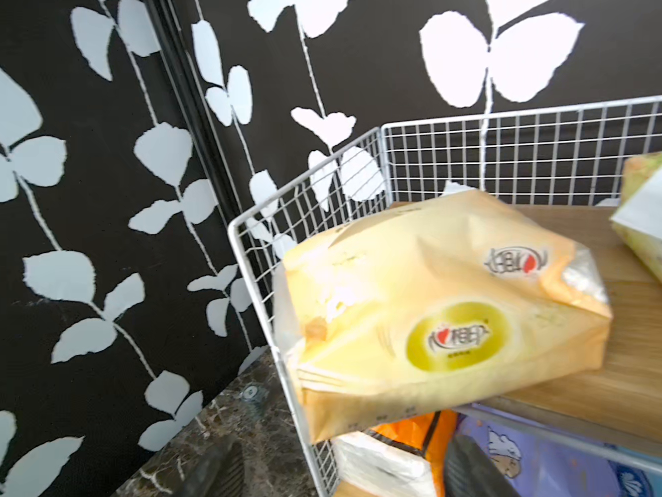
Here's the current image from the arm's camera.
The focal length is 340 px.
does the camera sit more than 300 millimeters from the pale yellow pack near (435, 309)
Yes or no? no
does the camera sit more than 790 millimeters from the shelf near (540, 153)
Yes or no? no
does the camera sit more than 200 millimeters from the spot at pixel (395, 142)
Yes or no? yes
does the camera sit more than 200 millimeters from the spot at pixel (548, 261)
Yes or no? no
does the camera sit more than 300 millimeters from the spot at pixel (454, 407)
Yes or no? no
